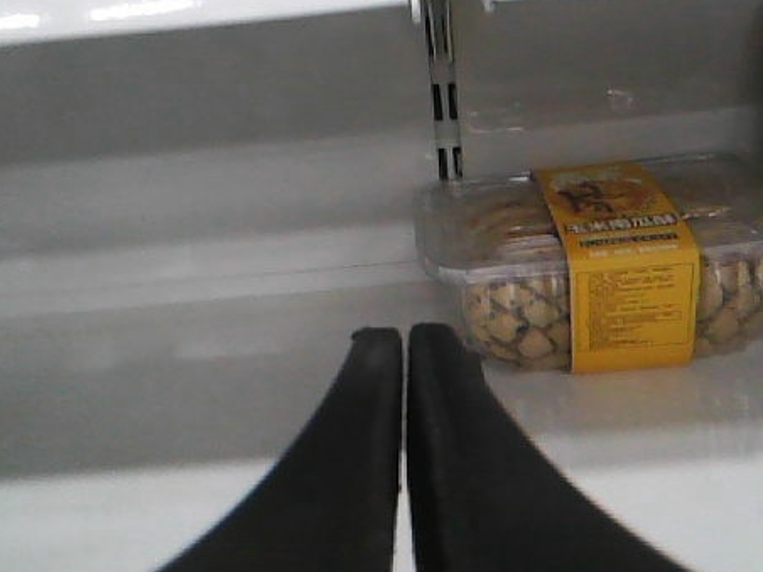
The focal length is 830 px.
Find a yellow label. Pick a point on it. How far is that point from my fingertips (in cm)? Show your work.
Where the fingertips would meet: at (400, 385), depth ~ 12.0 cm
Yellow label: at (610, 265), depth ~ 47.1 cm
Forward = object depth - fingertip depth = 47.1 - 12.0 = 35.1 cm
Right of the fingertips ~ 11.9 cm
Down from the fingertips ~ 2.0 cm
Straight-line distance = sqrt(forward**2 + right**2 + down**2) = sqrt(35.1**2 + 11.9**2 + 2.0**2) = 37.1 cm
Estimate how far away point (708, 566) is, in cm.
37.1
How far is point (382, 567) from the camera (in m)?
0.064
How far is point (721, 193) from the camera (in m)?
0.535
